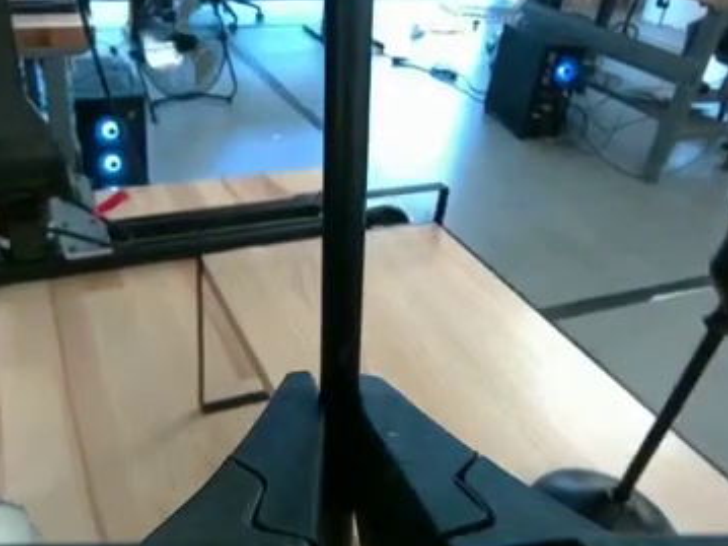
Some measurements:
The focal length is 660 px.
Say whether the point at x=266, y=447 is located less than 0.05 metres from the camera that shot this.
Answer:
No.
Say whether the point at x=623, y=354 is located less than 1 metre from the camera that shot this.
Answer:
No.
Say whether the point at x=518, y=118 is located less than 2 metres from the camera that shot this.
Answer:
No.
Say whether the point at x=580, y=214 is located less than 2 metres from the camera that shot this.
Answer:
No.
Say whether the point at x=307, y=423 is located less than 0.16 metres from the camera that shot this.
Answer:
Yes.
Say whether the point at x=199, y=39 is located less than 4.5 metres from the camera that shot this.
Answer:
Yes.
